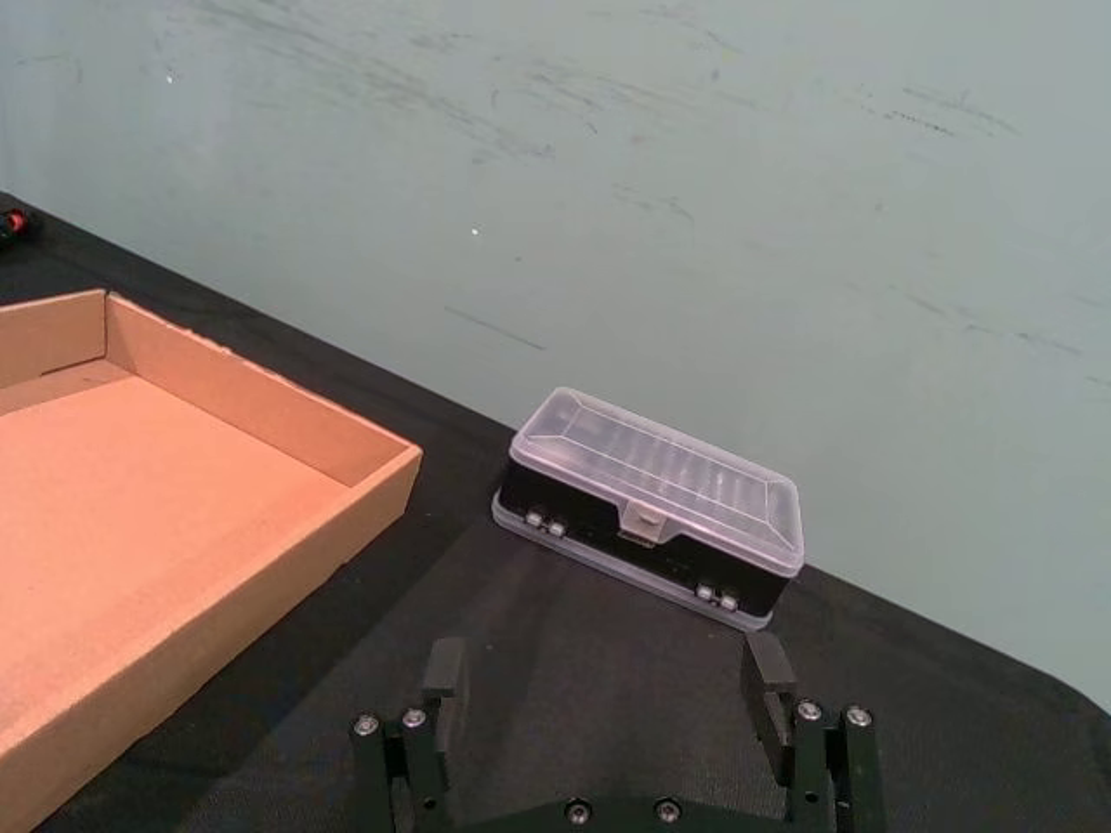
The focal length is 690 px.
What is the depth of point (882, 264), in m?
0.59
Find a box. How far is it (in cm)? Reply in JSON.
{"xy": [622, 493], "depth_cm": 33.1}
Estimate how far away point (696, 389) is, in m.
0.68
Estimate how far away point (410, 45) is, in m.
0.66
